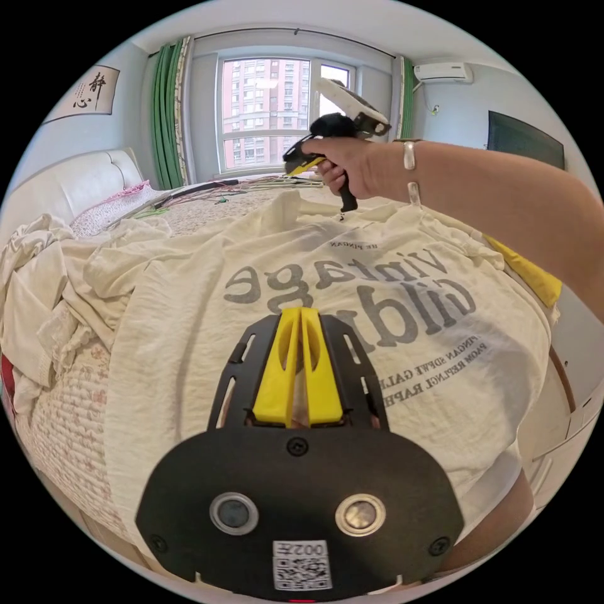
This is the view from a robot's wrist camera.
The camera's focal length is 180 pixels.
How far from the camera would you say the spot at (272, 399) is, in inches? About 2.6 in
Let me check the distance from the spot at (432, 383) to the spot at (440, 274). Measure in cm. About 20.9 cm
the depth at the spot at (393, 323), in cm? About 17.1 cm
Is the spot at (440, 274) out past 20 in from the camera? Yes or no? No
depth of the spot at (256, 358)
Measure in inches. About 3.2 in
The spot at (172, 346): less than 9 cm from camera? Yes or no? No
